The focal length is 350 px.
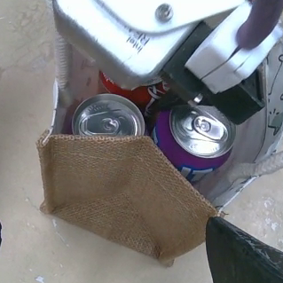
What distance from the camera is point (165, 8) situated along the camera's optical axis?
0.11 metres

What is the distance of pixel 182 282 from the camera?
1.067 ft

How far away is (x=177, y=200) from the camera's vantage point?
0.722 feet

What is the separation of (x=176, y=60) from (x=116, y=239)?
24.7 cm

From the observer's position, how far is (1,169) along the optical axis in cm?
34.6

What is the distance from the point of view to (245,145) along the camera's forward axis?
0.935 ft

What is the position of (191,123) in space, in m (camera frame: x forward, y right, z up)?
(0.268, 0.038, 0.013)

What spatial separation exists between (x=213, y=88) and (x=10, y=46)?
1.184 feet

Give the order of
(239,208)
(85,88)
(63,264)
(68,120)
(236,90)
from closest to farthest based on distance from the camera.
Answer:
(236,90) → (68,120) → (85,88) → (63,264) → (239,208)

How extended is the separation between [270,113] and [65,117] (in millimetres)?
151

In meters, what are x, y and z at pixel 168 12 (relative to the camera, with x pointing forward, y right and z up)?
(0.109, 0.008, 0.039)

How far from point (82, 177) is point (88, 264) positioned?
0.12 meters

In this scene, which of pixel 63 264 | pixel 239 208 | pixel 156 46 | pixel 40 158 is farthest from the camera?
pixel 239 208

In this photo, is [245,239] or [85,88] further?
[85,88]

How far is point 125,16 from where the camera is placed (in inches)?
4.23

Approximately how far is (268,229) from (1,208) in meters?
0.28

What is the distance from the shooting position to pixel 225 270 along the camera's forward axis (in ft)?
0.39

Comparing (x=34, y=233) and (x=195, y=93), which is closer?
(x=195, y=93)

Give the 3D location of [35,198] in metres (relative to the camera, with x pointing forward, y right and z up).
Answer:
(0.338, -0.107, -0.057)

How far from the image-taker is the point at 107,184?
0.26 metres

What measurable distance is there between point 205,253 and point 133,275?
75 mm

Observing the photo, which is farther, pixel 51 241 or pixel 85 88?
pixel 51 241

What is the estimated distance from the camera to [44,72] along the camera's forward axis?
40.5 centimetres
